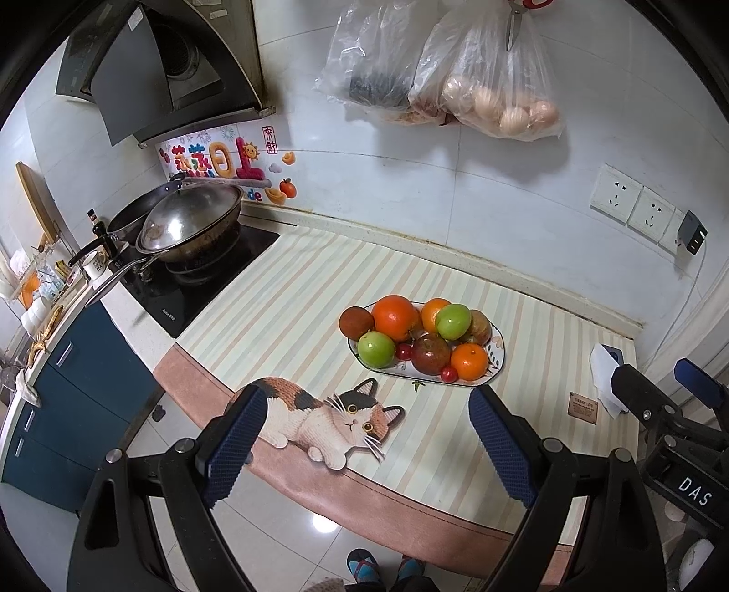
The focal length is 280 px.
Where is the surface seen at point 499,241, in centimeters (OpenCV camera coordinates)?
(27.5, -13.8, 51.7)

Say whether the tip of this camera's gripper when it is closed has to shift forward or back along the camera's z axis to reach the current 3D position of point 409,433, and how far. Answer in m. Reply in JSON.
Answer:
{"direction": "forward", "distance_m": 0.256}

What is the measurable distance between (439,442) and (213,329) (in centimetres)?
48.8

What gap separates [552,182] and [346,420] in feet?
1.73

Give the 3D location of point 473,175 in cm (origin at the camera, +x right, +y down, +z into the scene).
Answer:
(19.7, -24.6, 44.5)

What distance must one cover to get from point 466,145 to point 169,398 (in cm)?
167.5

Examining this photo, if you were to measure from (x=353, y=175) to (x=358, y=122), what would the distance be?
0.422 feet

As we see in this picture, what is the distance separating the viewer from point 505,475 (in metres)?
0.08

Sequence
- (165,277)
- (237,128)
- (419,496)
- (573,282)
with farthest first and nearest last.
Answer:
(165,277) > (237,128) > (573,282) > (419,496)

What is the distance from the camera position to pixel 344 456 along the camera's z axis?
14.51 inches

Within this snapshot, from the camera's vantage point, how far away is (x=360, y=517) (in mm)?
306

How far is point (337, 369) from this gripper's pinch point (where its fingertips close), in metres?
0.35

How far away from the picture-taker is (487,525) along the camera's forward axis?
0.911 feet

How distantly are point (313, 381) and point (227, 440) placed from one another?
38.4cm

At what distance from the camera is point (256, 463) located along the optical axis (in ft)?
1.18

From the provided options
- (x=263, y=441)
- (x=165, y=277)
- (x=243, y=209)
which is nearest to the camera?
(x=263, y=441)

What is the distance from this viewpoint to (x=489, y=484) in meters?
0.32

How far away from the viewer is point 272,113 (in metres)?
0.47

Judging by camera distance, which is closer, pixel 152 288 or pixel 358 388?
pixel 358 388

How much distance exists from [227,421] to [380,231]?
0.61m

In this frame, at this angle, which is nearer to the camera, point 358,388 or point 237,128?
point 358,388

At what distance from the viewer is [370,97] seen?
0.32 meters

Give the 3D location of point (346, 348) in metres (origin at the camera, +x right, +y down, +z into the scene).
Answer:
(-0.034, 0.071, 0.493)

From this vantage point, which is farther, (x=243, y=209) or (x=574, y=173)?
(x=243, y=209)

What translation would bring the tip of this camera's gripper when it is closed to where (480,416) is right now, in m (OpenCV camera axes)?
(0.048, 0.010, -0.026)

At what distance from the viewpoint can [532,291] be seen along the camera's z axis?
53.9cm

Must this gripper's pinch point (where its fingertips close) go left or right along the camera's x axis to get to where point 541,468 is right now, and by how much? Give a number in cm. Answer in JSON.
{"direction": "right", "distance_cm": 5.4}
